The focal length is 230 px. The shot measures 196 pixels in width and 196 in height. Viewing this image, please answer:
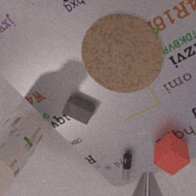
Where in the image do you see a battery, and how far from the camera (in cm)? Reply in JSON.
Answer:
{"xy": [126, 165], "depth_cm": 36.4}

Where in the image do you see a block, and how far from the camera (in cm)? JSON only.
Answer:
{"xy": [78, 110], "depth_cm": 32.4}

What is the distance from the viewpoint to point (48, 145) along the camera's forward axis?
1.316ft

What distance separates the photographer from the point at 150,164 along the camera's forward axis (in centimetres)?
37.1

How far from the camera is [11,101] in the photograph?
14.55 inches

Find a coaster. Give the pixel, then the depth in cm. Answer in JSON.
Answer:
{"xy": [122, 53], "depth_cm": 27.9}

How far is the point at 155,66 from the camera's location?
27.6 cm

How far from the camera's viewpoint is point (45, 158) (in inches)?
16.53

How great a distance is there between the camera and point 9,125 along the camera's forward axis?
342mm

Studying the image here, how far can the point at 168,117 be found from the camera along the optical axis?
12.41 inches

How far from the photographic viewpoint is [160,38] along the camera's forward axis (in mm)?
261

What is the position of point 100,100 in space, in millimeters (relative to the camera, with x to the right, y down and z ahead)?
(6, 4, 329)
